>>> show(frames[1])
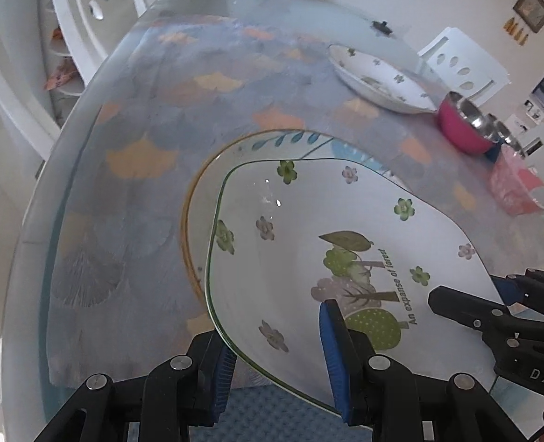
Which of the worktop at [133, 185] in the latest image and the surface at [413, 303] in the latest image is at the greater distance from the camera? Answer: the worktop at [133, 185] in the latest image
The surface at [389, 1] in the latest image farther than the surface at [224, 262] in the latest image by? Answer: 26.1 inches
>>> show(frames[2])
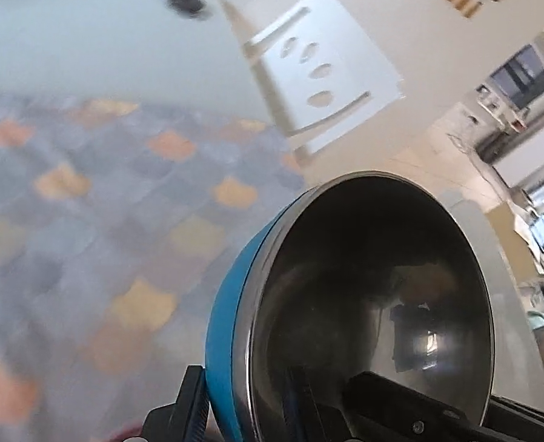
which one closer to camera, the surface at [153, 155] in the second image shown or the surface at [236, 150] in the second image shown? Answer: the surface at [153, 155] in the second image shown
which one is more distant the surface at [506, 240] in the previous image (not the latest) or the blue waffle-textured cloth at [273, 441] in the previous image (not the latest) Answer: the surface at [506, 240] in the previous image (not the latest)
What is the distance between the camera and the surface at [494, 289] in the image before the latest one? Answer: 5.9 inches
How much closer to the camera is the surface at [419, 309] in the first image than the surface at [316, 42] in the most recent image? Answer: 20.4 inches
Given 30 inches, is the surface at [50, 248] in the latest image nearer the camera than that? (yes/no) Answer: yes
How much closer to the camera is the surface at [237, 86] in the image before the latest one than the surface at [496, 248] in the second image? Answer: 4.2 inches
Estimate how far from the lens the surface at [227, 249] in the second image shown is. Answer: 14.9 inches
